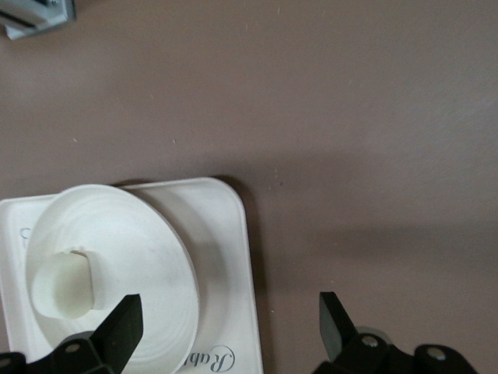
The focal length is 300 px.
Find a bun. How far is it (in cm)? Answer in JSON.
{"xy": [65, 286], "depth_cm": 26.0}
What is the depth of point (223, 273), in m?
0.27
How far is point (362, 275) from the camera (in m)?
0.23
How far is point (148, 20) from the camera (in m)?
0.27
